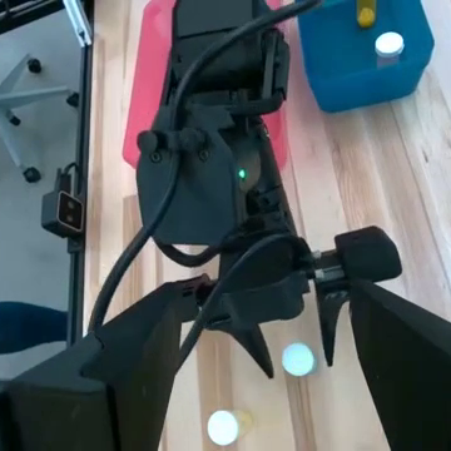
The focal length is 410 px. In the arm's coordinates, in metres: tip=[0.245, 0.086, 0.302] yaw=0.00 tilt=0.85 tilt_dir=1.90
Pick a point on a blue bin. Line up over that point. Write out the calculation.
Blue bin: pixel (351, 83)
Where the gripper would land: (350, 380)
Gap right in the image ≈ 0.043 m
Gap up in the image ≈ 0.291 m
Image right, in the arm's axes = (cos(yaw), sin(yaw)) = (cos(0.00), sin(0.00)) = (1.000, 0.000)
Image up, in the arm's axes = (-sin(yaw), cos(yaw)) = (0.000, 1.000)
Move = gap right × image right + gap up × image up = 0.043 × (1.000, 0.000) + 0.291 × (0.000, 1.000) = (0.043, 0.291) m
Target = tip + move = (0.245, 0.086) + (0.043, 0.291) = (0.288, 0.377) m
Length of the move = √(0.043² + 0.291²) = 0.294 m
Already lined up (within 0.02 m)? 0.294 ≥ 0.02, so no
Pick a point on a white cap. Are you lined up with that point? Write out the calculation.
White cap: pixel (298, 356)
Where the gripper would land: (350, 380)
Gap right in the image ≈ -0.035 m
Gap up in the image ≈ 0.016 m
Image right, in the arm's axes = (cos(yaw), sin(yaw)) = (cos(0.00), sin(0.00)) = (1.000, 0.000)
Image up, in the arm's axes = (-sin(yaw), cos(yaw)) = (0.000, 1.000)
Move = gap right × image right + gap up × image up = -0.035 × (1.000, 0.000) + 0.016 × (0.000, 1.000) = (-0.035, 0.016) m
Target = tip + move = (0.245, 0.086) + (-0.035, 0.016) = (0.210, 0.102) m
Length of the move = √((-0.035)² + 0.016²) = 0.038 m
Lined up (within 0.02 m)? 0.038 ≥ 0.02, so no
